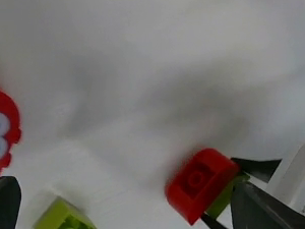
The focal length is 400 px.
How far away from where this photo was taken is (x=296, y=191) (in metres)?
0.18

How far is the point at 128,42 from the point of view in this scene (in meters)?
0.28

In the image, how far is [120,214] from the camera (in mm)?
327

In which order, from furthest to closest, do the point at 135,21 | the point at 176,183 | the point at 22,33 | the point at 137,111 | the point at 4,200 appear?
the point at 176,183, the point at 137,111, the point at 135,21, the point at 22,33, the point at 4,200

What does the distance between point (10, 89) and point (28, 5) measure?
51mm

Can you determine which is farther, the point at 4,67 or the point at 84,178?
the point at 84,178

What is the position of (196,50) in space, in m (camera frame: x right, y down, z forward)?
(0.034, -0.049, 0.315)

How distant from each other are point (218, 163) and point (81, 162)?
0.361ft

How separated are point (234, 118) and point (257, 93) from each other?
1.27 inches

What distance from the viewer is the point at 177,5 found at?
291mm

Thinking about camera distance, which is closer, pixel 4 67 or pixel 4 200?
pixel 4 200

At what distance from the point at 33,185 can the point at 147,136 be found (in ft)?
0.31

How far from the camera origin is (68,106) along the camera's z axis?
10.61 inches

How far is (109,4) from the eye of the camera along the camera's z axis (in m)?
0.26

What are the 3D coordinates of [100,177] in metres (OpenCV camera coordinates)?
(-0.040, 0.049, 0.304)

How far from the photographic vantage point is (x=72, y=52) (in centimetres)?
25.9

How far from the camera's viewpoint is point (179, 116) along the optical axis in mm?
327
